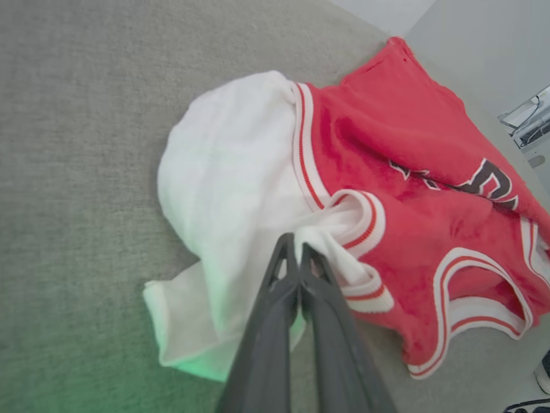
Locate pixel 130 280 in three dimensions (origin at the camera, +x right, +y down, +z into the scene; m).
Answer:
(-0.051, 0.026, 0.105)

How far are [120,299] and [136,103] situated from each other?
0.085 metres

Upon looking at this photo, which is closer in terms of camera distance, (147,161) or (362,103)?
(147,161)

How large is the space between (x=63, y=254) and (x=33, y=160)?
0.037m

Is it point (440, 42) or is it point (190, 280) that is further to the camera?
point (440, 42)

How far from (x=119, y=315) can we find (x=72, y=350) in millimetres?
15

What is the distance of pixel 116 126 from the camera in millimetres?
123

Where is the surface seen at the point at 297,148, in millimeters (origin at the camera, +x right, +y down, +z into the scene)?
(12, -31, 149)

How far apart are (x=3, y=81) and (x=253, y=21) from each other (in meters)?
0.157

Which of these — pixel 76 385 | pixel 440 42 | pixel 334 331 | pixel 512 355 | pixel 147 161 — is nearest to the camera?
pixel 334 331

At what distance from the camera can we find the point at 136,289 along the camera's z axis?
10.5cm

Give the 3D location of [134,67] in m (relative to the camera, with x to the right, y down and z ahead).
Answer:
(-0.069, -0.068, 0.140)

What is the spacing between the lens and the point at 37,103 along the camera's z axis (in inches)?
4.48

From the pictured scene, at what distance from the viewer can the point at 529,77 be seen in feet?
3.053

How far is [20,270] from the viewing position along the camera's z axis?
0.093m

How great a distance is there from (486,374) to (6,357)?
24.5 centimetres

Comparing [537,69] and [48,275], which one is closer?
[48,275]

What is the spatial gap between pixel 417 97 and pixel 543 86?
4.143ft

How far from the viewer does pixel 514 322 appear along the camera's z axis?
0.208m

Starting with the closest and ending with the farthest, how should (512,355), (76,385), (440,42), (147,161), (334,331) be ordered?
(334,331) → (76,385) → (147,161) → (512,355) → (440,42)

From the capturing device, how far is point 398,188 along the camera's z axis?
0.602 ft

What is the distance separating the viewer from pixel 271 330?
66mm

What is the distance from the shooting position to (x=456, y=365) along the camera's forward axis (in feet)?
0.541
